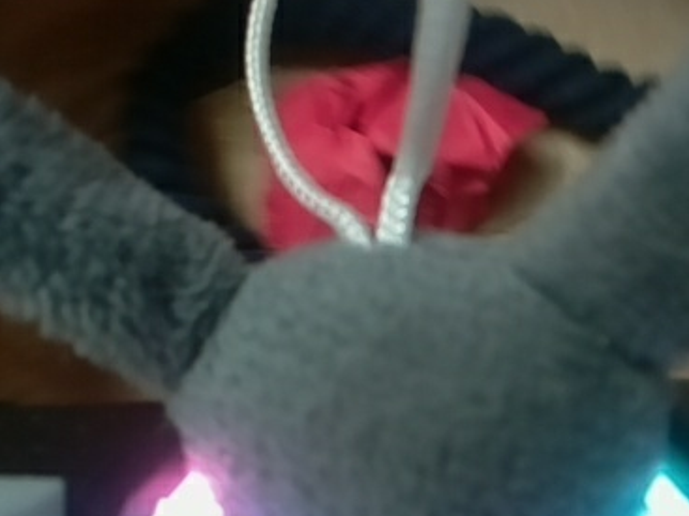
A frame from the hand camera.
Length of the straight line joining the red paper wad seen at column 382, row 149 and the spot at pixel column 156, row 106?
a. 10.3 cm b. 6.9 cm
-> b.
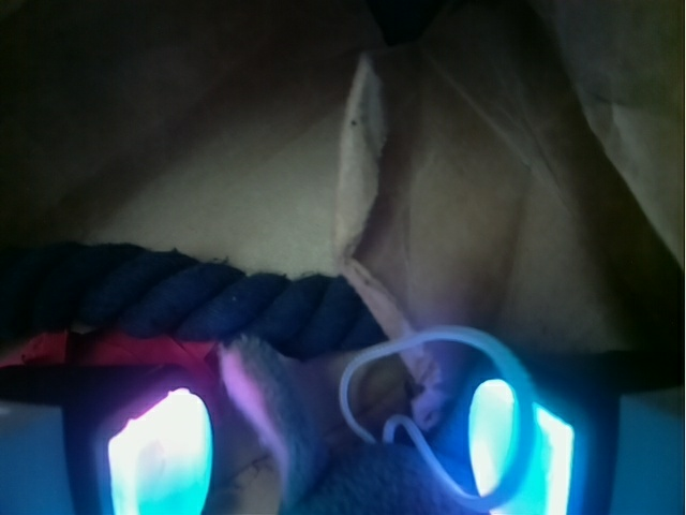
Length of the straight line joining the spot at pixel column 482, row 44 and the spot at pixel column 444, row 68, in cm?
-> 0.9 cm.
